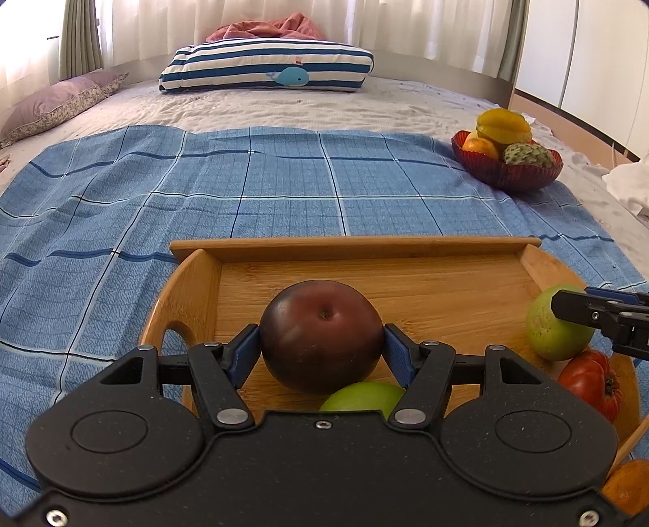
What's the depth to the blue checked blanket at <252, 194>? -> about 32.9 cm
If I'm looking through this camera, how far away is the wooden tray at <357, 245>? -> about 24.4 cm
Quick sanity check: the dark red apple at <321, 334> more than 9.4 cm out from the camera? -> yes
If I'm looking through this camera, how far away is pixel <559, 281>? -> about 23.2 cm
